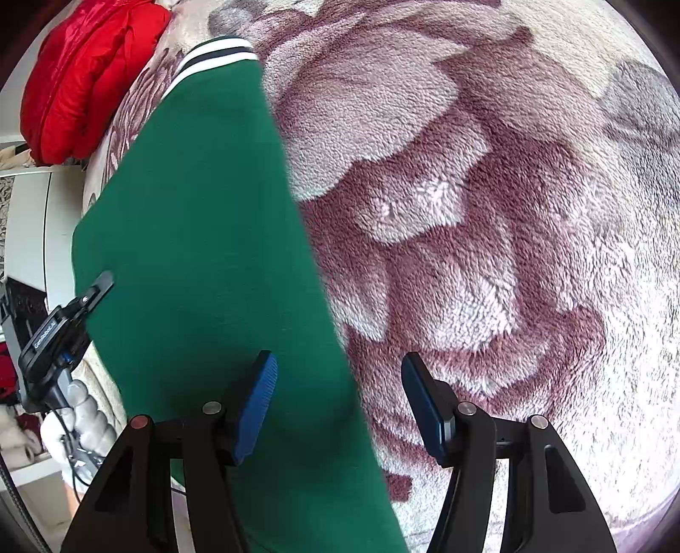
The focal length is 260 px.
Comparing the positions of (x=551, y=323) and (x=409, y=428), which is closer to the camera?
(x=551, y=323)

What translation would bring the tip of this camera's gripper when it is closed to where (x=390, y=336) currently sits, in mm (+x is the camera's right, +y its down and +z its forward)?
(36, -2, 58)

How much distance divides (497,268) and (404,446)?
16.4 cm

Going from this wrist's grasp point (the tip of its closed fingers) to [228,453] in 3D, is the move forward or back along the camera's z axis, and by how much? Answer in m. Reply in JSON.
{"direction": "back", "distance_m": 0.071}

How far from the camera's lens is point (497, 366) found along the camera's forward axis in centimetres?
15.7

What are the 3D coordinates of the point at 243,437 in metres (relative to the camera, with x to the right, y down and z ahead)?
(-0.030, 0.046, 0.068)

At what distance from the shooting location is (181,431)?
63 millimetres

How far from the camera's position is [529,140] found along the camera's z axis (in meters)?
0.12

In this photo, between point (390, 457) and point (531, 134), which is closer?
point (531, 134)

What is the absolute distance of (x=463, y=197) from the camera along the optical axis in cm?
15.3

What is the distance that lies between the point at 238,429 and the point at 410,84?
23.3 cm

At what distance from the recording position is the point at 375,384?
7.83 inches

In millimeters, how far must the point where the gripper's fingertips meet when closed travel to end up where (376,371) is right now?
78

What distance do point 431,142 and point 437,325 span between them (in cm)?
12.9

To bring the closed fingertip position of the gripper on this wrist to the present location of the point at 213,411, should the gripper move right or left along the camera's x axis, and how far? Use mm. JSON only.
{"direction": "left", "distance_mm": 41}

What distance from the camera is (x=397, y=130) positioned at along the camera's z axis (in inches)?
6.43

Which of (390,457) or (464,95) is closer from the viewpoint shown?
(464,95)

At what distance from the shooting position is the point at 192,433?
5.9 centimetres

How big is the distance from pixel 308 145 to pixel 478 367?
0.712 ft

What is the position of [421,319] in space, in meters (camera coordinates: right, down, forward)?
(0.058, 0.021, 0.176)

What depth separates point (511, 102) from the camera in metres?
0.12

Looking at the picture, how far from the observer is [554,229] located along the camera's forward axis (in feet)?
0.41

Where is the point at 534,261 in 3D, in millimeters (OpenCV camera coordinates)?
(129, -18, 138)

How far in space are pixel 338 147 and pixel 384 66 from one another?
0.09 m

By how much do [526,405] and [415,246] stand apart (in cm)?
15.0
